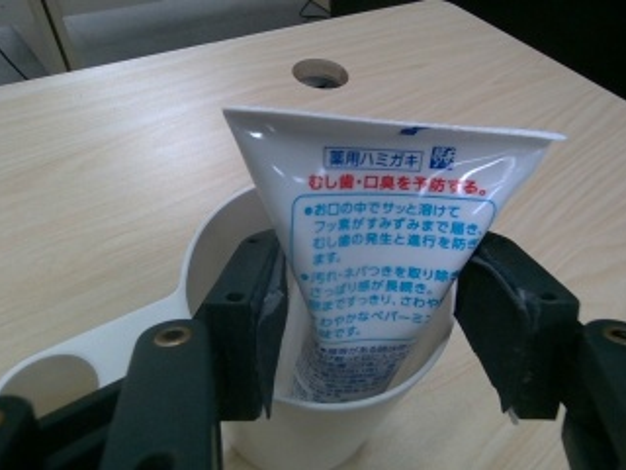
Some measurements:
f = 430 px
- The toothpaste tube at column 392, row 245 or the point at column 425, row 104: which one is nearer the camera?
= toothpaste tube at column 392, row 245
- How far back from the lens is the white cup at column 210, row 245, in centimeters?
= 10.5
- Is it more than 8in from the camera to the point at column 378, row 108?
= Yep
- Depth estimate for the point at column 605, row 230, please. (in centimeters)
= 27.8
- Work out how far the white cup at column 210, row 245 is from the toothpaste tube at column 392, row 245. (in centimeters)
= 4.7
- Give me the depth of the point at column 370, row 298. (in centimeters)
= 8.3
